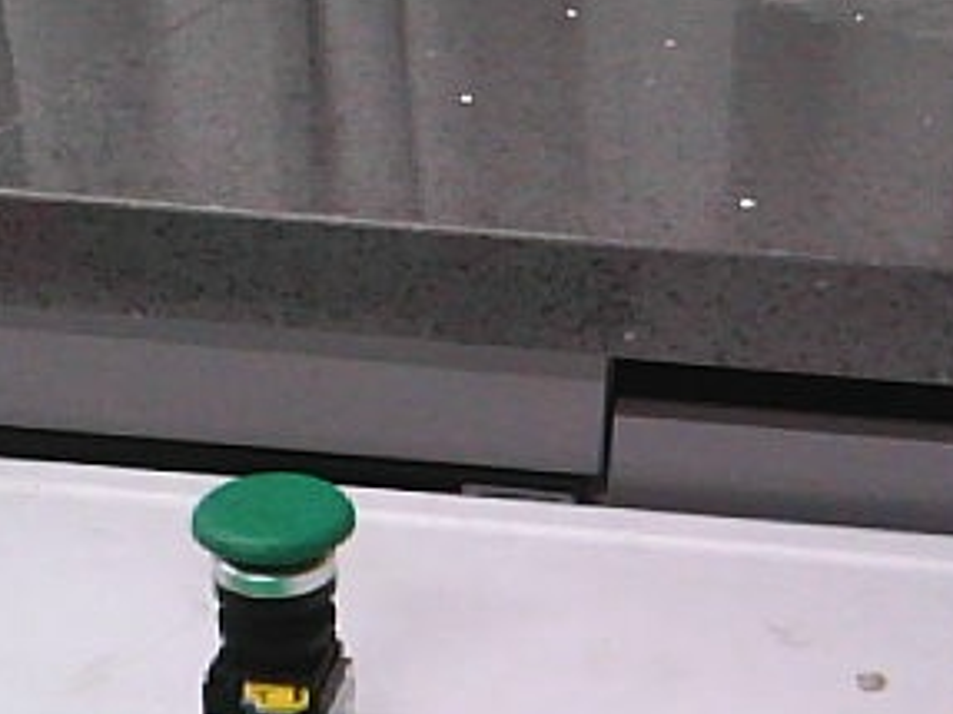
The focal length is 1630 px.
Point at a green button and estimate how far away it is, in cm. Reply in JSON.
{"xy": [273, 519], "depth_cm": 38.1}
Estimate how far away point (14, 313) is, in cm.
54.6
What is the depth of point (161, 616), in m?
0.483
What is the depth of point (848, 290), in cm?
50.5
